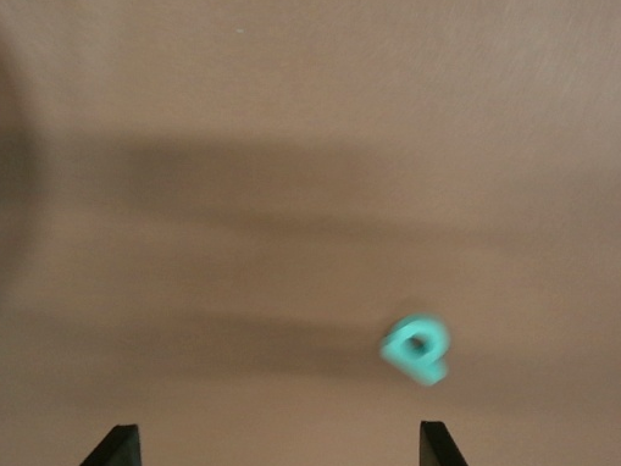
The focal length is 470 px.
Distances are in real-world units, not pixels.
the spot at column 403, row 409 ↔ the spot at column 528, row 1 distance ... 18.9 cm.
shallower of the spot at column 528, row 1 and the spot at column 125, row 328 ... The spot at column 528, row 1.
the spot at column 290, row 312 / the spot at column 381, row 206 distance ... 6.6 cm.
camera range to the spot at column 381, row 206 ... 20.8 cm.
